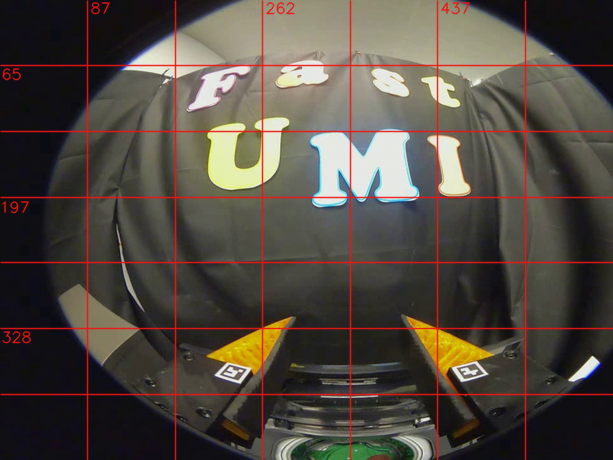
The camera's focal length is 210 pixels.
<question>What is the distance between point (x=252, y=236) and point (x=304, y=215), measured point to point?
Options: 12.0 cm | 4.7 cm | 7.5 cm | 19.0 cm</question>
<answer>19.0 cm</answer>
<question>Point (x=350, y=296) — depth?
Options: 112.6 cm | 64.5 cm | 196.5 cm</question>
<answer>64.5 cm</answer>
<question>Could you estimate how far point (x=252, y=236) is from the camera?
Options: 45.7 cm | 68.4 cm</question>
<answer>68.4 cm</answer>
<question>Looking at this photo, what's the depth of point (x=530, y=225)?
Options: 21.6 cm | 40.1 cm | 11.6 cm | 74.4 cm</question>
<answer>40.1 cm</answer>
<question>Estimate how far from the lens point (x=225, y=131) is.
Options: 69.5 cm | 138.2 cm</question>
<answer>69.5 cm</answer>
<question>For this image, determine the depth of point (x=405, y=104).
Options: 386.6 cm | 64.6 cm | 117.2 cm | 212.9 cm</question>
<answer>64.6 cm</answer>
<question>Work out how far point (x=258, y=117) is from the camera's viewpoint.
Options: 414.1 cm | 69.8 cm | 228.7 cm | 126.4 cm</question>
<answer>69.8 cm</answer>
